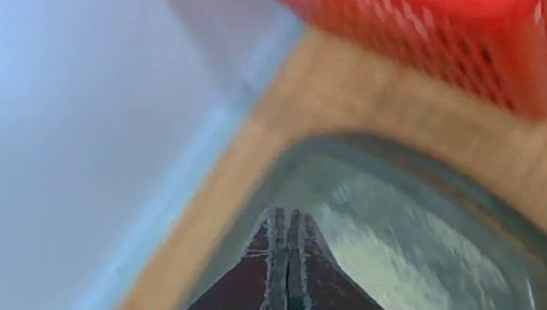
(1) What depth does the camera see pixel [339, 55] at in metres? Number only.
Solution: 0.613
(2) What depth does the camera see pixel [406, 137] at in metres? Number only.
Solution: 0.552
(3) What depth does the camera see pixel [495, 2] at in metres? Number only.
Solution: 0.287
